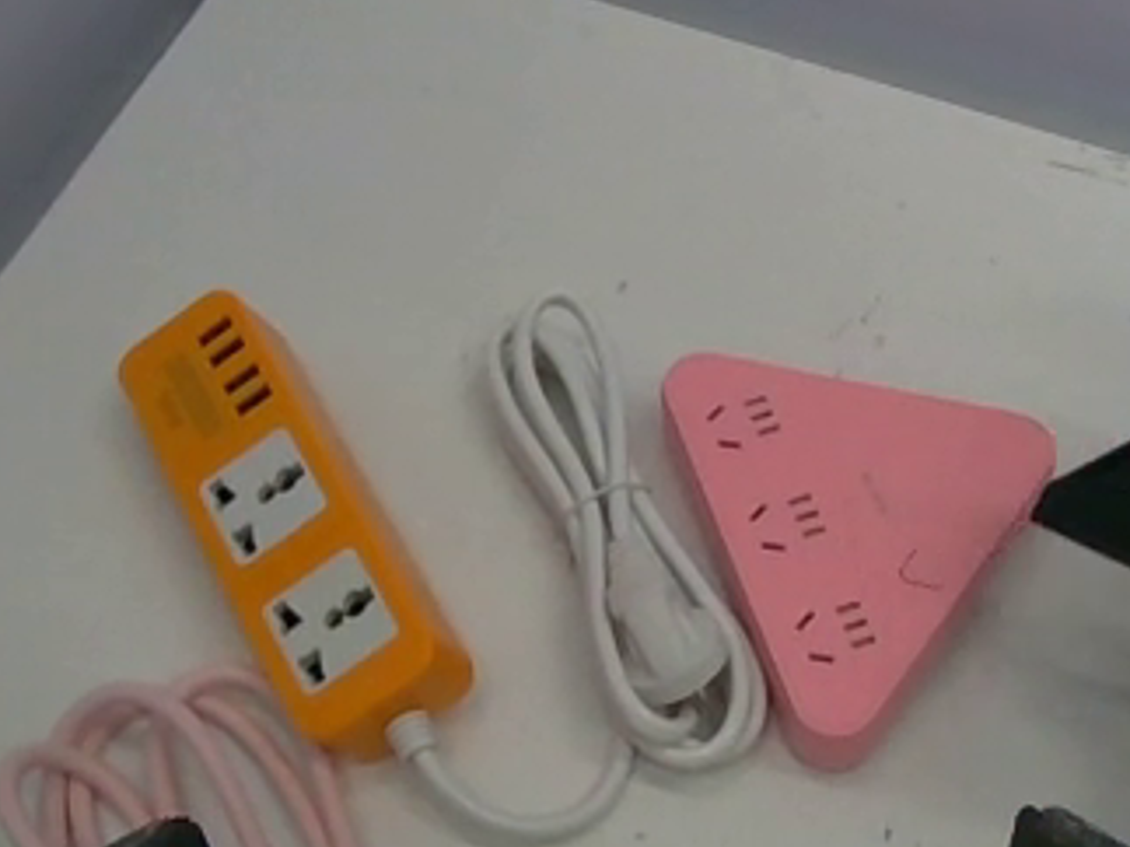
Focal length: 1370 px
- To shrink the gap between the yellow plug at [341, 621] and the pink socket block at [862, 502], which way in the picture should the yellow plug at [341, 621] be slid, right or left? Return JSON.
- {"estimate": "right"}
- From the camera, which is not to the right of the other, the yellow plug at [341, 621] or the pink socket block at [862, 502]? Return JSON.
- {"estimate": "the yellow plug"}
